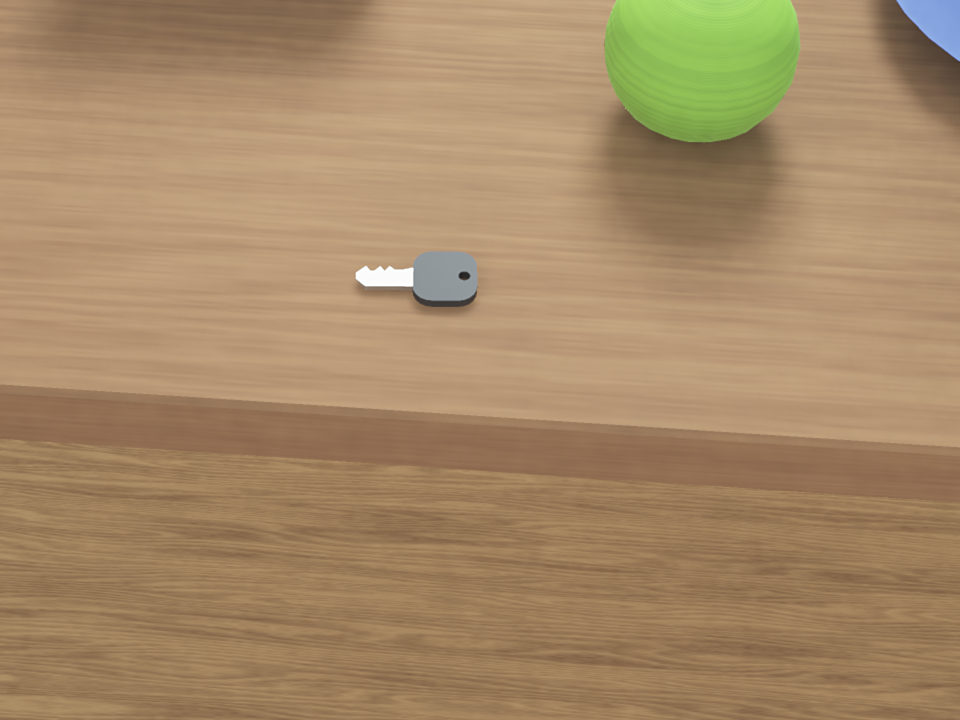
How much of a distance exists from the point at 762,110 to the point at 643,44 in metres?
0.05

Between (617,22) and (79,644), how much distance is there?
3.088ft

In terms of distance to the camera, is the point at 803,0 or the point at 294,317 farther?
the point at 803,0

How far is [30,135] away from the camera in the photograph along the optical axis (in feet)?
1.78

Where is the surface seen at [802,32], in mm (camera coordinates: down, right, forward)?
(-127, 125, 587)

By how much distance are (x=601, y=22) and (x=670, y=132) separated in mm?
82

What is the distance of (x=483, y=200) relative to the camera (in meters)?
0.53

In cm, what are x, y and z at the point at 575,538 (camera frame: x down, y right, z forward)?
(16.2, 8.7, 137.2)

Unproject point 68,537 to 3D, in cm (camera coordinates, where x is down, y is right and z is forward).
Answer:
(16.0, -37.0, 136.0)

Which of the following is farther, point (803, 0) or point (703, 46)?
point (803, 0)

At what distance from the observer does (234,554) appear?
1.35 m

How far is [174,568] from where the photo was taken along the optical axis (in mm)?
1344

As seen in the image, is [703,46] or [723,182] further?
[723,182]

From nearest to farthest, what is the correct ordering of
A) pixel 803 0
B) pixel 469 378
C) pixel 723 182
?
pixel 469 378 → pixel 723 182 → pixel 803 0

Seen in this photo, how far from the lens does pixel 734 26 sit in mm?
500

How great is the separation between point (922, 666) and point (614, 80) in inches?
36.12

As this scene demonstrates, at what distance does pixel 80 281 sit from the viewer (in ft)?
1.65

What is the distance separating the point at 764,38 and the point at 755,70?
0.01m

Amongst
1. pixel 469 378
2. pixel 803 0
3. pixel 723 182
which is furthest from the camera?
pixel 803 0

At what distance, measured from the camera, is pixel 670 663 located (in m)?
1.30

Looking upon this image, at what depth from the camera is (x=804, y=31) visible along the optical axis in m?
0.59

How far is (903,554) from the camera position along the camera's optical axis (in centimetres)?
136.9
